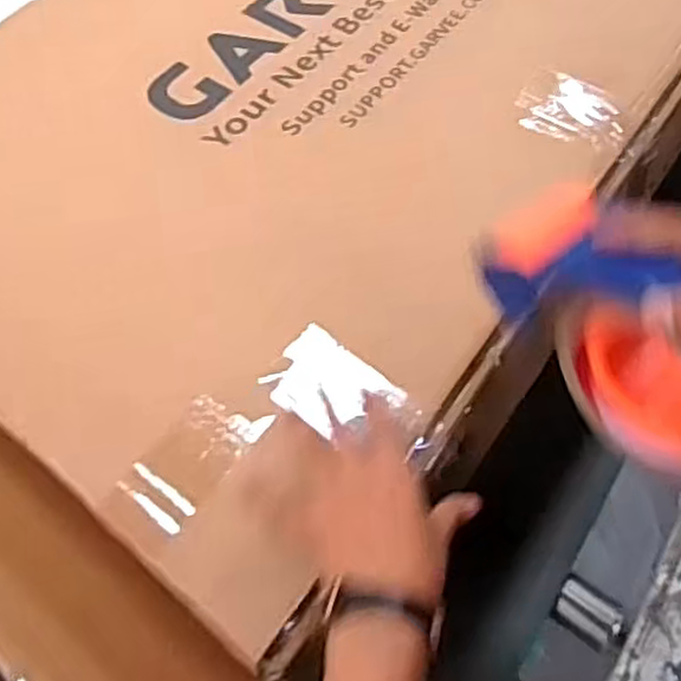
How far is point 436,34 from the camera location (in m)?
0.68

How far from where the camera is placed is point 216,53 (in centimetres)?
70.9

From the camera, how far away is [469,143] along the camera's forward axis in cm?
61.9

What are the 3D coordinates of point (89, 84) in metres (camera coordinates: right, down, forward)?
(-0.228, -0.239, 0.707)

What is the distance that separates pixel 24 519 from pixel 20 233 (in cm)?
21.8

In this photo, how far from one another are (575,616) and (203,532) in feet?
0.98

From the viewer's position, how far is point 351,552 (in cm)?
46.2

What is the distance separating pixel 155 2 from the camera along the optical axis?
0.76m

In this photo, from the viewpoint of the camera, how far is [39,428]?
564 mm

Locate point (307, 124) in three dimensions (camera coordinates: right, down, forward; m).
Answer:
(-0.028, -0.190, 0.655)

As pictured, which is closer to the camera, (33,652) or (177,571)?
(177,571)

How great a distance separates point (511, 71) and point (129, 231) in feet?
1.15

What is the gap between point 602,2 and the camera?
67.5 cm

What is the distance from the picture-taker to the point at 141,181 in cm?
65.6

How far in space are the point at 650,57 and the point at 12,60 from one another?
0.60m

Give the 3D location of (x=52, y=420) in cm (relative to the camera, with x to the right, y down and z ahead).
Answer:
(-18.6, 4.3, 57.0)

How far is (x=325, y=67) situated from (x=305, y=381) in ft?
1.00

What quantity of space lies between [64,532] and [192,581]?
20.5 cm

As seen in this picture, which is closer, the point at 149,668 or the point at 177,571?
the point at 177,571

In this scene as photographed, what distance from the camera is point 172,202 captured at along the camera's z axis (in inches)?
25.45
